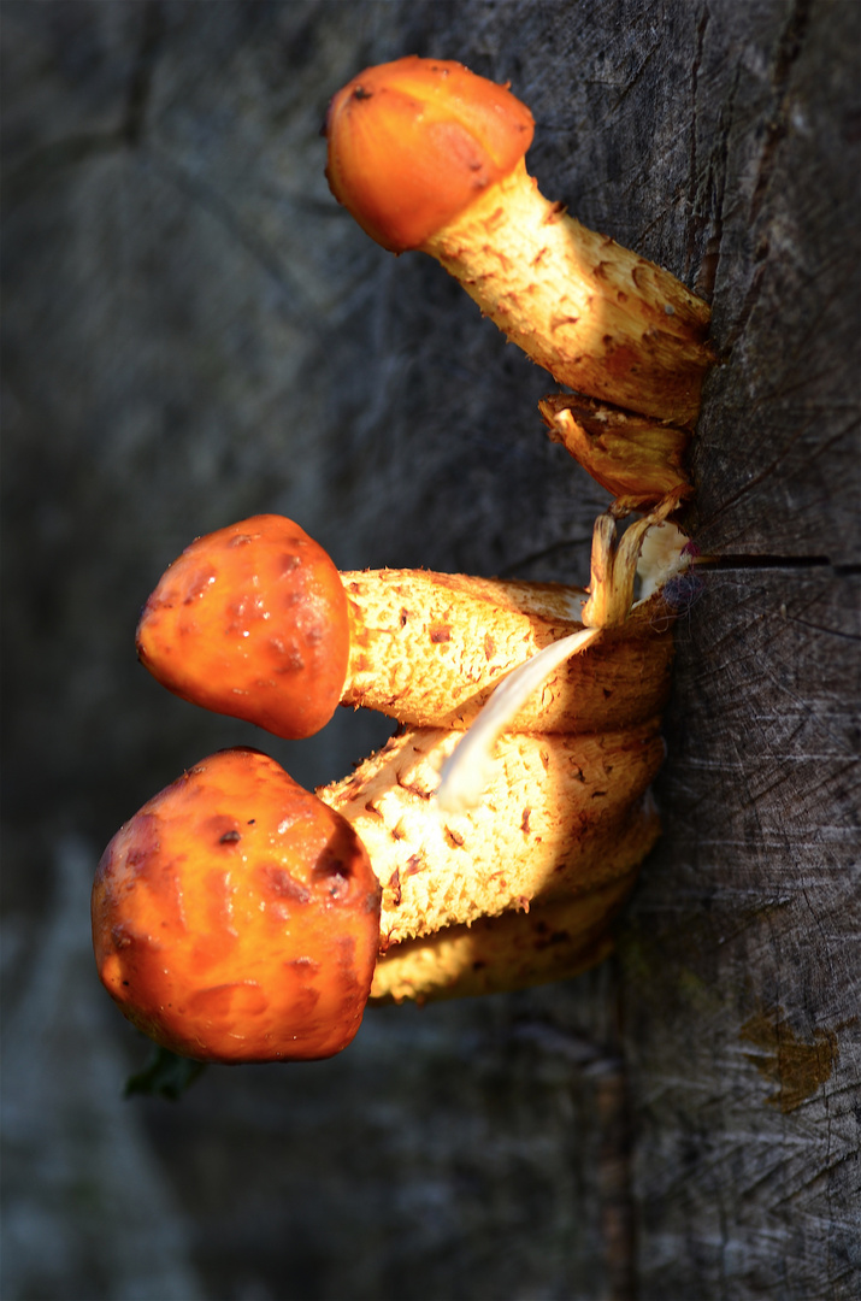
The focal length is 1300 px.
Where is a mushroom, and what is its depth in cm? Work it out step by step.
Position in the image: (361, 888)
Endpoints: (96, 954), (654, 817)
Size in the image = √((654 − 96)² + (954 − 817)²) = 575 px
Real size ≈ 8.2 cm
Depth = focal length × real size ÷ size in the image = 1300 × 8.2 ÷ 575 = 18.5 cm
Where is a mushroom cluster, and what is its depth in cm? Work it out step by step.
Position in the image: (420, 651)
Endpoints: (295, 1057), (522, 104)
Size in the image = √((522 − 295)² + (1057 − 104)²) = 980 px
Real size ≈ 14.6 cm
Depth = focal length × real size ÷ size in the image = 1300 × 14.6 ÷ 980 = 19.4 cm
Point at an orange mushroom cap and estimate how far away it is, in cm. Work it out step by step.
Position in the image: (239, 916)
Endpoints: (189, 770), (288, 1059)
Size in the image = √((288 − 189)² + (1059 − 770)²) = 305 px
Real size ≈ 4.2 cm
Depth = focal length × real size ÷ size in the image = 1300 × 4.2 ÷ 305 = 17.9 cm
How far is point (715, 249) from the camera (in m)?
0.20
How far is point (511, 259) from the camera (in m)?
0.19
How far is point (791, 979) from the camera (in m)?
0.21
